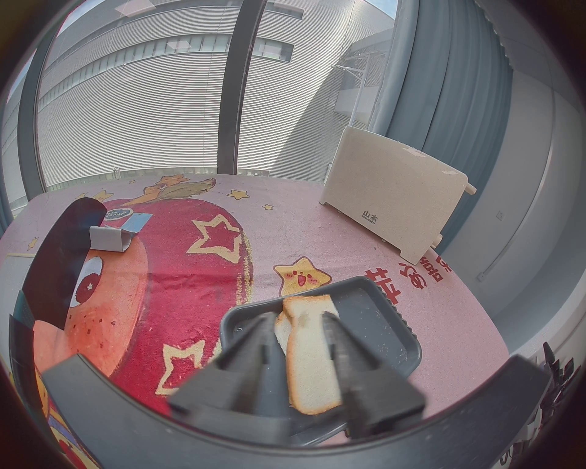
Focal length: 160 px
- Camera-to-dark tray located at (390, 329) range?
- Roughly 0.129 m from the viewpoint.
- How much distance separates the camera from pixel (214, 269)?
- That's 0.153 m.
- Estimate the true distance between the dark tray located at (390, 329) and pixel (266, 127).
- Roughly 0.728 m.
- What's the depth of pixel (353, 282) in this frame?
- Its depth is about 0.162 m.
